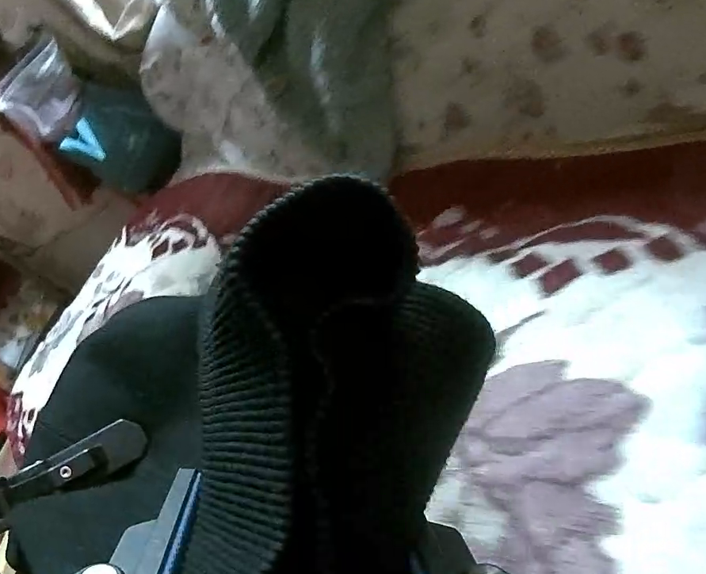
| closer to viewer pixel (120, 144) vs pixel (147, 435) | pixel (147, 435) |
| depth to pixel (594, 416) | 0.182 meters |
| pixel (494, 180) camera range | 0.383 meters |
| depth to pixel (256, 131) | 0.623 meters |
| pixel (494, 180) → pixel (597, 384) length | 0.229 meters |
| pixel (147, 435) to pixel (256, 131) straight line | 0.515 meters |
